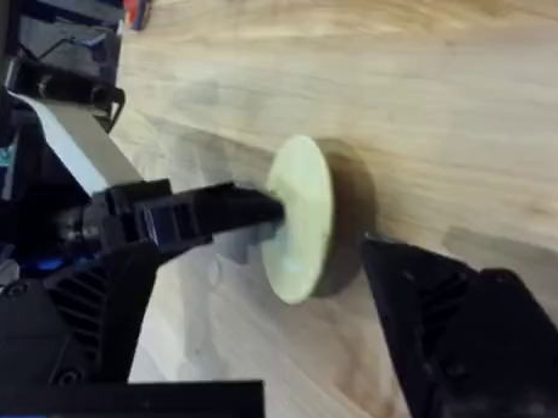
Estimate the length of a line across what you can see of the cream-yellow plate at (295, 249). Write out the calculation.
Real size ≈ 11.2 cm
Opposite edges: (292, 302), (305, 137)
Apparent size = √((305 − 292)² + (302 − 137)²) = 166 px
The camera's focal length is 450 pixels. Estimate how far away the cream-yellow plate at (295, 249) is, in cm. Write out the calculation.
Depth = focal length × real size / apparent size = 450 × 11.2 / 166 = 30.4 cm
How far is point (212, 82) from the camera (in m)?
0.453
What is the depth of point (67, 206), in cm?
37.5
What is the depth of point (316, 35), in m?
0.333
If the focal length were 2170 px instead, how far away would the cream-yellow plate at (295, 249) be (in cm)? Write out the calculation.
Depth = focal length × real size / apparent size = 2170 × 11.2 / 166 = 146.4 cm
